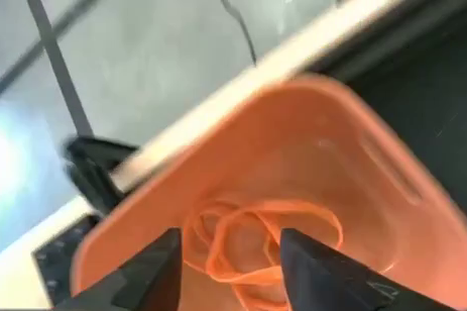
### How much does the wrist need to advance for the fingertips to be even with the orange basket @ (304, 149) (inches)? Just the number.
2.8

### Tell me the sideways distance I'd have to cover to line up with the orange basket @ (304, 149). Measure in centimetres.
4.3 right

